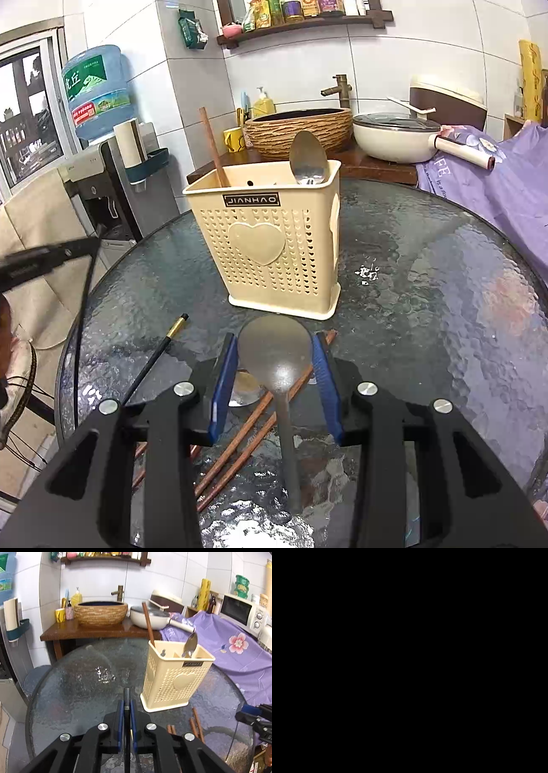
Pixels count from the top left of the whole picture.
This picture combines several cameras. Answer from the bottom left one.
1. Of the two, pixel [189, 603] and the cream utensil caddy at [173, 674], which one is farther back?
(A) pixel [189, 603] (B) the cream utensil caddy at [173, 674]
(A) pixel [189, 603]
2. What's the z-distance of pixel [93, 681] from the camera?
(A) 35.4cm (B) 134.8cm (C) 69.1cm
(A) 35.4cm
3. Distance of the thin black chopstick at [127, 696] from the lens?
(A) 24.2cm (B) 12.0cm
(B) 12.0cm
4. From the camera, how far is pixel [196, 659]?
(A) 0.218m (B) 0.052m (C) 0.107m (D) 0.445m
(A) 0.218m
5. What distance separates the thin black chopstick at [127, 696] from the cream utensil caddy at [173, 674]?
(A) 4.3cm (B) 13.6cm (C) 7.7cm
(B) 13.6cm
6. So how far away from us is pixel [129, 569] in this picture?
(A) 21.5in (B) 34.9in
(B) 34.9in
